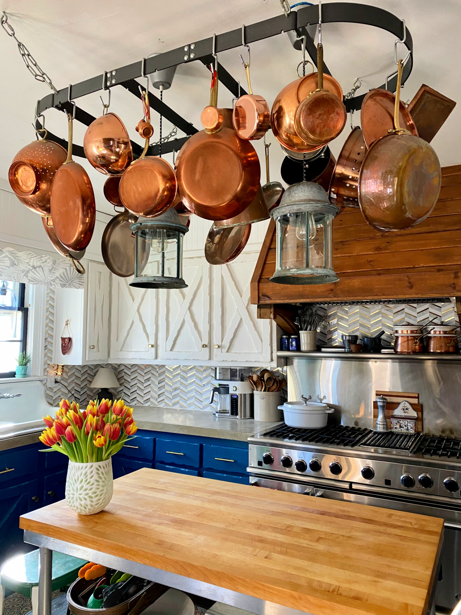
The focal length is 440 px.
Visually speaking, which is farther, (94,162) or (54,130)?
(54,130)

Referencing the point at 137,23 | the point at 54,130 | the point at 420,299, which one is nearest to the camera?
the point at 137,23

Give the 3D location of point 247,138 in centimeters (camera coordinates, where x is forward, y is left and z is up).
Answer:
(114, -4, 44)

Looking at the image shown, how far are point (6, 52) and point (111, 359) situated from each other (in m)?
2.82

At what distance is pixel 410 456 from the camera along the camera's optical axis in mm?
2502

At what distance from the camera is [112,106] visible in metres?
2.15

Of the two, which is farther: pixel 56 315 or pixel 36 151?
pixel 56 315

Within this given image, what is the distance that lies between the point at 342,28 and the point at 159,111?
0.72m

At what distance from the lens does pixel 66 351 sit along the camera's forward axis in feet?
12.8

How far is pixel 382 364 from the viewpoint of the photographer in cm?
325

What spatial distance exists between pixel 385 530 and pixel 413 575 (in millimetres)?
304

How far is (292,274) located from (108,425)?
0.86 metres

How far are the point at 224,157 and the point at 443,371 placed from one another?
2.54m

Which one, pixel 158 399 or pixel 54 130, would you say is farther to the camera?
pixel 158 399

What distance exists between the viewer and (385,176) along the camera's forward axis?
1.03m

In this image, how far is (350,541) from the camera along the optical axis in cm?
134

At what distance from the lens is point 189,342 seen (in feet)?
12.3

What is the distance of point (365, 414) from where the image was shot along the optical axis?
3289 millimetres

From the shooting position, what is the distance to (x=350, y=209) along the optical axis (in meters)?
3.04

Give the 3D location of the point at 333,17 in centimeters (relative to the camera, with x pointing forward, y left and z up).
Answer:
(104, -24, 69)

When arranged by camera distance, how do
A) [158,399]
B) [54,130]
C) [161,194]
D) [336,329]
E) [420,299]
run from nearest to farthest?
[161,194]
[54,130]
[420,299]
[336,329]
[158,399]

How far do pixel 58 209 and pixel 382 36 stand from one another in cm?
131

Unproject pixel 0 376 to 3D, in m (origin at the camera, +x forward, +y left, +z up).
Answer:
(3.67, 1.93, -0.58)
